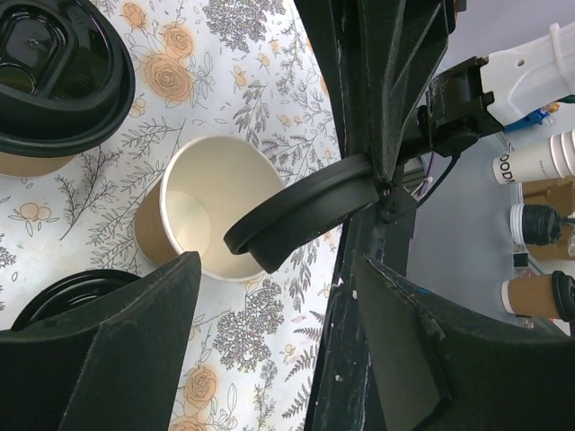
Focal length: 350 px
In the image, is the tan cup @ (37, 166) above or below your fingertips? Above
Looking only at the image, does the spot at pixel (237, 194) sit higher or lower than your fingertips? Higher
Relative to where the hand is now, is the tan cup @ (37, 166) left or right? Left
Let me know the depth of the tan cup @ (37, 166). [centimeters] 19.3 cm
